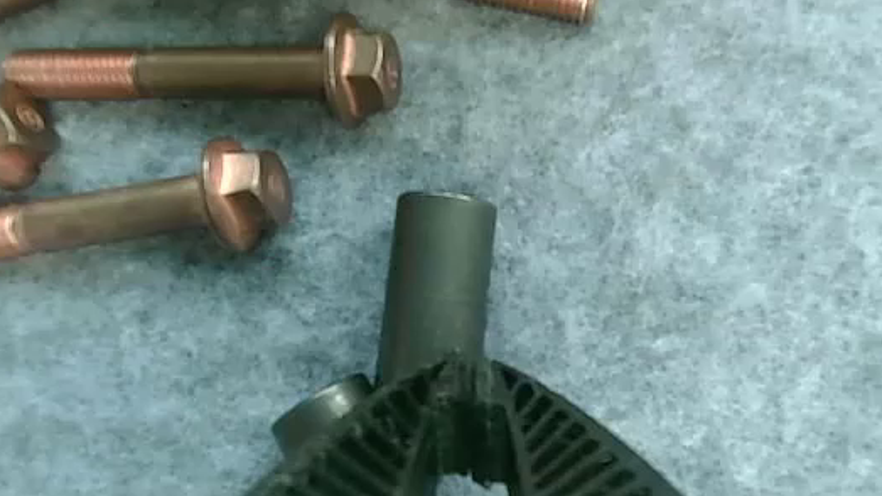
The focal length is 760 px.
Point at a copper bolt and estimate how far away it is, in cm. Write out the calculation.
Location: (240, 191)
Endpoints: (16, 204), (291, 192)
Size in the image = sqrt((291 - 16)^2 + (204 - 192)^2) = 275 px
Real size: about 4.8 cm
Distance from the camera = focal length * real size / size in the image = 760 * 4.8 / 275 = 13.3 cm
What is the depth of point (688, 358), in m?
0.14
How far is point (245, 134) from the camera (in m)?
0.15
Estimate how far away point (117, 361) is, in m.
0.14
